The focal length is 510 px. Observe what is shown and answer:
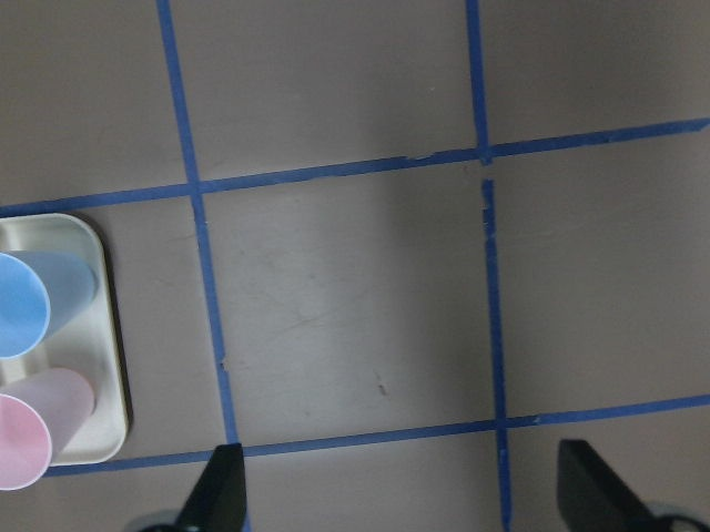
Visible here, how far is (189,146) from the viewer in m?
0.423

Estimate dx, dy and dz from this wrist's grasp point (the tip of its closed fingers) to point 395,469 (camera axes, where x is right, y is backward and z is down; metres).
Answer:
(0.022, -0.311, 0.127)

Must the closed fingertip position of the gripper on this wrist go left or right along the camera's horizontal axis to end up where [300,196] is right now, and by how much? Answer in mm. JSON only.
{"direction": "left", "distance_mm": 61}

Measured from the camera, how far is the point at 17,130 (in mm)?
421

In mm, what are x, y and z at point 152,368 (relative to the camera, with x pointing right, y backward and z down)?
(-182, -455, 89)

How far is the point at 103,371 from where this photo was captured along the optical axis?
1.485 ft

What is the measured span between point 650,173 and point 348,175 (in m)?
0.250

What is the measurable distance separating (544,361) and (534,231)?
0.383ft

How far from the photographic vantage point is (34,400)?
0.382 meters

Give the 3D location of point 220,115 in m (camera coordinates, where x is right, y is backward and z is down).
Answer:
(-0.112, -0.419, -0.124)

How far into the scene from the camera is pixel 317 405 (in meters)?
0.461

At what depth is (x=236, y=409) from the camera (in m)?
0.462

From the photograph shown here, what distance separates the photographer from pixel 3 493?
0.476 m

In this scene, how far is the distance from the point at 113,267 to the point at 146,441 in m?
0.162

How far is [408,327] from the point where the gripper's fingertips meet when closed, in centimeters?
29.0

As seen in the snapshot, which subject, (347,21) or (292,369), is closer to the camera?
(347,21)

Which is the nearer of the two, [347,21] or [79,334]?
[347,21]

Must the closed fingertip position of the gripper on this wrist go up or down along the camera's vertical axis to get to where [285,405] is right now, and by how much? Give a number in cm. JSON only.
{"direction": "down", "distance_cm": 6.6}

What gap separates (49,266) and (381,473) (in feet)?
1.071

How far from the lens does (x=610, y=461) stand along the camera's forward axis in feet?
1.543

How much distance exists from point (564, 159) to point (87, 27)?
39.9 centimetres

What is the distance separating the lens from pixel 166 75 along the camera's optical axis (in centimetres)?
41.4

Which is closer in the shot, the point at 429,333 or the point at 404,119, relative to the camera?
the point at 404,119

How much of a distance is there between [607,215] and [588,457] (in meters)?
0.348

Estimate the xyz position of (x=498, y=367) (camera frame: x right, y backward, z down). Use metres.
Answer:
(0.124, -0.455, 0.088)
